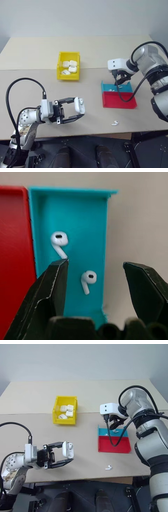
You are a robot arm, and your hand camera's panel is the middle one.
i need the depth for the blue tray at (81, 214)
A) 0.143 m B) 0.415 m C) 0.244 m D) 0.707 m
A) 0.143 m
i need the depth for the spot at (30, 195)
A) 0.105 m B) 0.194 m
A) 0.105 m
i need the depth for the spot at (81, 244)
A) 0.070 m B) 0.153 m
B) 0.153 m
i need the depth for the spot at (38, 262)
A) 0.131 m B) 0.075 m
A) 0.131 m
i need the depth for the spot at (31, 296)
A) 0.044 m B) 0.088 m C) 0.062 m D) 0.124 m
C) 0.062 m
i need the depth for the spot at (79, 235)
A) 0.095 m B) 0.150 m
B) 0.150 m
